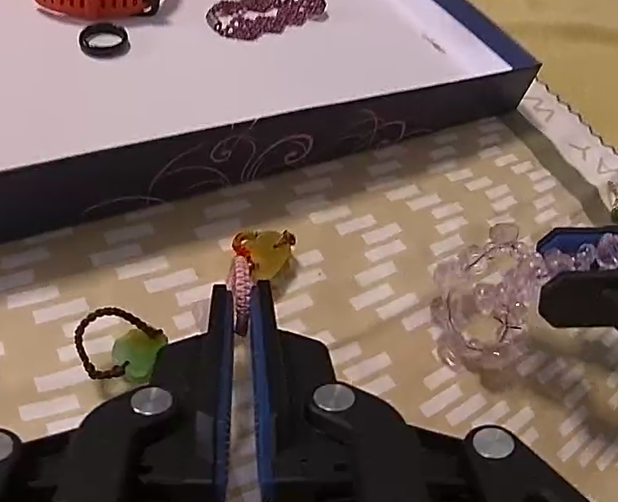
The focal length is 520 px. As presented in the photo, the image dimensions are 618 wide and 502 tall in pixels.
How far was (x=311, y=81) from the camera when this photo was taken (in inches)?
8.92

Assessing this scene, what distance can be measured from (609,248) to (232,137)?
121 mm

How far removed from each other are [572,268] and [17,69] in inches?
8.62

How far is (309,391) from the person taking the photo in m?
0.090

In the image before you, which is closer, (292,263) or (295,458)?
(295,458)

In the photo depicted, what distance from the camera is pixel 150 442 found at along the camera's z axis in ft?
0.252

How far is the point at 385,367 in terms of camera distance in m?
0.156

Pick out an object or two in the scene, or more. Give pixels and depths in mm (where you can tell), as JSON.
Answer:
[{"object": "brown cord", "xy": [120, 348]}, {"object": "pink braided cord", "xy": [242, 289]}, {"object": "patterned cloth", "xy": [400, 381], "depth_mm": 154}, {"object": "shallow dark box", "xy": [149, 181], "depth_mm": 153}]

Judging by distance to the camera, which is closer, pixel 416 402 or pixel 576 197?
pixel 416 402

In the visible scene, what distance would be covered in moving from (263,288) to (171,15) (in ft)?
0.561

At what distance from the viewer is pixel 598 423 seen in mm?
162

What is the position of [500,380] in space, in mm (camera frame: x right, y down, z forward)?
(65, 45, 164)

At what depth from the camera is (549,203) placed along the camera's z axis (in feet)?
0.736

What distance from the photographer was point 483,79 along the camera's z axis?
0.215m

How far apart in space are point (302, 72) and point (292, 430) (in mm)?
185

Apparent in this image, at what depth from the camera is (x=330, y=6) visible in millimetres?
276

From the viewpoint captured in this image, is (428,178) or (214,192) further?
(428,178)

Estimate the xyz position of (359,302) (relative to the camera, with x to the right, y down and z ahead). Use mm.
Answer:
(16, 17, 167)
